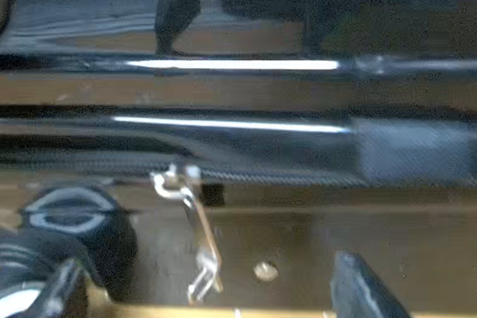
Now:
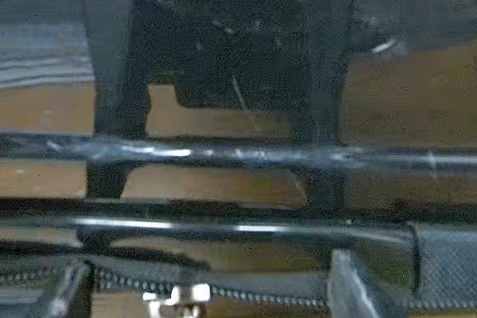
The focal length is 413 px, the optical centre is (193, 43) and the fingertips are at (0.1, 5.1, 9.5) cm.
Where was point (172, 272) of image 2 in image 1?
[178, 159]
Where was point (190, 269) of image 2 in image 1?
[191, 157]
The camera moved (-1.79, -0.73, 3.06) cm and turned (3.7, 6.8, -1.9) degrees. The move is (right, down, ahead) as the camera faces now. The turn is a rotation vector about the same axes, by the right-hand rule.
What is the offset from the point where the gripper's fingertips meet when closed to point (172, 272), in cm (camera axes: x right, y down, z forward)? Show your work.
Match in image 1: (178, 159)
Lens distortion: small
With the camera's turn undone = (178, 159) rotated by (-3.7, -6.8, 1.9) degrees = (123, 189)
Disparity in y = 189 - 272 = -83 px
Pixels from centre = 189 - 43 = 146 px
Depth = (focal length · move down - pixels from centre · move ahead) / disparity = (413 · (-0.73) - 146 · 3.06) / (-83) = (-301.49 - 446.76) / (-83) = -748.25 / (-83) = 9.0 cm
Right of the camera ≈ -0.5 cm
Down from the camera ≈ 4.7 cm
Offset = (right, down, depth) - fingertips = (-0.5, 4.7, 9.0) - (0.1, 5.1, 9.5) = (-0.6, -0.4, -0.5) cm
If I closed now, would that point be between the fingertips? yes
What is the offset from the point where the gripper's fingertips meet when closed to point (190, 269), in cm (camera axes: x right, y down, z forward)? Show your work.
Match in image 1: (191, 157)
Lens distortion: small
With the camera's turn undone = (191, 157) rotated by (-3.7, -6.8, 1.9) degrees = (137, 186)
Disparity in y = 186 - 269 = -83 px
Pixels from centre = 186 - 43 = 143 px
Depth = (focal length · move down - pixels from centre · move ahead) / disparity = (413 · (-0.73) - 143 · 3.06) / (-83) = (-301.49 - 437.58) / (-83) = -739.07 / (-83) = 8.9 cm
Right of the camera ≈ -0.1 cm
Down from the camera ≈ 4.5 cm
Offset = (right, down, depth) - fingertips = (-0.1, 4.5, 8.9) - (0.1, 5.1, 9.5) = (-0.2, -0.6, -0.6) cm
If I closed now, would that point be between the fingertips? yes
